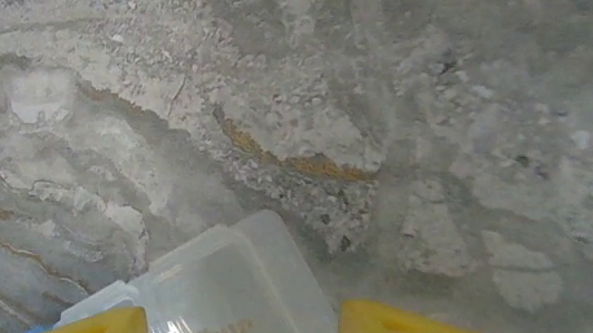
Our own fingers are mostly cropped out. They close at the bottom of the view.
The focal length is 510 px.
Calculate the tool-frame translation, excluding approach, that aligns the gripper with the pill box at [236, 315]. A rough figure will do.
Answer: 1mm left; 20mm down.
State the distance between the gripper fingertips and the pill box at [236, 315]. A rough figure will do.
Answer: Roughly 31mm.
